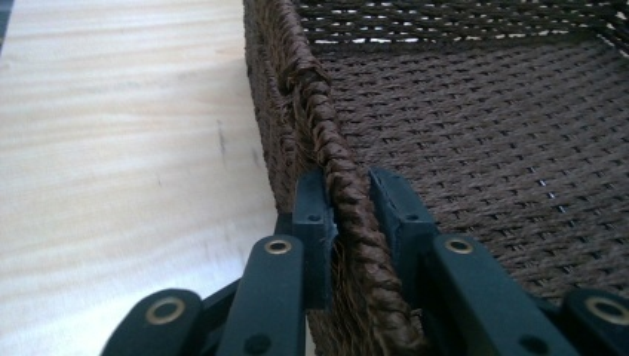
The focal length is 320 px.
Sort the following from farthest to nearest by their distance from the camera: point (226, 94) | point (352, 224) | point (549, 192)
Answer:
point (226, 94), point (549, 192), point (352, 224)

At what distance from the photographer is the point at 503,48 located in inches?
11.89

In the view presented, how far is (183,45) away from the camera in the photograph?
0.28 m

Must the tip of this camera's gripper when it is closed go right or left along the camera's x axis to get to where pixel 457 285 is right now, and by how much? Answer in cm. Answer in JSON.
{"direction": "right", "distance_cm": 1.6}

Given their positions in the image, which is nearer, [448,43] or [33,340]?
[33,340]

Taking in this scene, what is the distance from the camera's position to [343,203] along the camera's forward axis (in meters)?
0.08

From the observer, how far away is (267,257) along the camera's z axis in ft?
0.22

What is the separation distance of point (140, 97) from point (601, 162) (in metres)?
0.35

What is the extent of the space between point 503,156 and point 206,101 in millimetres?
223

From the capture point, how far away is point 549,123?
10.00 inches

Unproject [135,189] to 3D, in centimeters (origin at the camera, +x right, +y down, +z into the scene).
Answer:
(-11.3, 0.7, 20.2)

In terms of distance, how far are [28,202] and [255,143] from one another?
0.14 m

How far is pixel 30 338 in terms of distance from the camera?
15.5 centimetres

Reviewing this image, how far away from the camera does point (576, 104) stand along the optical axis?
0.888 ft

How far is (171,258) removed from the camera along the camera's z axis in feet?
0.59

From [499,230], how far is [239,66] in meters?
0.23

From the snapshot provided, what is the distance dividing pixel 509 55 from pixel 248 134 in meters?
0.25

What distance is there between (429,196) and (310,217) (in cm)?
14.3

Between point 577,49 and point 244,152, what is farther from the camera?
point 577,49

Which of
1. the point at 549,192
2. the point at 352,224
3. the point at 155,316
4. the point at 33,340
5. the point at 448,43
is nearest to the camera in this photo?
the point at 155,316

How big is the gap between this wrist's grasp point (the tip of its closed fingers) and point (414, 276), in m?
0.04

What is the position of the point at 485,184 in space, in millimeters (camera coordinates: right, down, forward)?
(114, 4, 214)

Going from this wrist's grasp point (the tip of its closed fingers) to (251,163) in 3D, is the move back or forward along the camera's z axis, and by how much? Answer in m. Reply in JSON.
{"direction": "forward", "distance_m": 0.107}

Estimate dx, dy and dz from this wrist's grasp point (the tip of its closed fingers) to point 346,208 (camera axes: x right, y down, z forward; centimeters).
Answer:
(-0.1, 0.0, -3.1)

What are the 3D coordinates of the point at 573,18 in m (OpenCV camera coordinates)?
(0.250, -0.155, 0.309)

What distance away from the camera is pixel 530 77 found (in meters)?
0.28
